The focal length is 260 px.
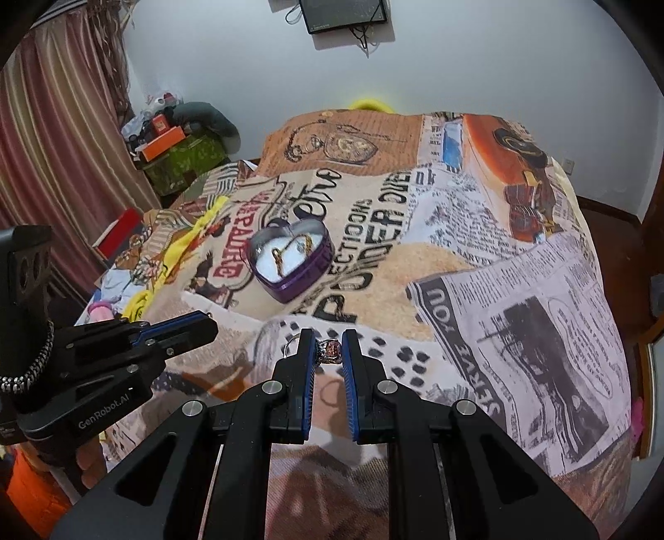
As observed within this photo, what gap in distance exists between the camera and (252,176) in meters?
0.54

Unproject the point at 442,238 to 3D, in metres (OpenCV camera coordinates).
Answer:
(0.124, -0.038, 0.248)

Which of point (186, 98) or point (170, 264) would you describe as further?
point (186, 98)

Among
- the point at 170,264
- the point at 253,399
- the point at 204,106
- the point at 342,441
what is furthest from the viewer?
the point at 204,106

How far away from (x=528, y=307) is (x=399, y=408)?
0.22 metres

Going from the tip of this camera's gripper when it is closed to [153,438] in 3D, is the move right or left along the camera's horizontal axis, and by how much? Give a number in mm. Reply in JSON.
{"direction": "left", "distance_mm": 49}

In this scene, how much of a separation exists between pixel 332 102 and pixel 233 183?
2.452ft

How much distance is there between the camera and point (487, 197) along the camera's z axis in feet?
1.06

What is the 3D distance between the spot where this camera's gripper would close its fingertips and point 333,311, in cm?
8.9

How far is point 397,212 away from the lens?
320mm

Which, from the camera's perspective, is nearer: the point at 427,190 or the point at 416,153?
the point at 427,190

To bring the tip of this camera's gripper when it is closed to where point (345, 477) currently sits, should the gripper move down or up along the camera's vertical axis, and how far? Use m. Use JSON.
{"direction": "down", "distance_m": 0.078}

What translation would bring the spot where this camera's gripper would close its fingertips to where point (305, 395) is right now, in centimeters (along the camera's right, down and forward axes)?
(-0.7, 0.2, -5.3)

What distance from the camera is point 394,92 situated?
1043 mm

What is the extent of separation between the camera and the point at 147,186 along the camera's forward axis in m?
1.44

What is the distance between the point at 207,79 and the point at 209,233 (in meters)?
1.57

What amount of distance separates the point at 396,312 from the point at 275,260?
0.15 meters

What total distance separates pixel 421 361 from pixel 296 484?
4.71 inches

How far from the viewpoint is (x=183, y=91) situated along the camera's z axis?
1.28 m

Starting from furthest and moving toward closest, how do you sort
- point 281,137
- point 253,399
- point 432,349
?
point 281,137, point 432,349, point 253,399

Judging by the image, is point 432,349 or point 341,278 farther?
point 341,278

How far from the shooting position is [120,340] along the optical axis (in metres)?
0.13

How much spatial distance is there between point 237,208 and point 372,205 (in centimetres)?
22.6

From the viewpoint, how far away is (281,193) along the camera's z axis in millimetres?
455

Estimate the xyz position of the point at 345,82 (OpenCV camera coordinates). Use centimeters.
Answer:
(11.3, -101.5, 107.8)

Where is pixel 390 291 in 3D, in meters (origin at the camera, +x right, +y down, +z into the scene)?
(0.057, 0.014, 0.216)

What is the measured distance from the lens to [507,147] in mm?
430
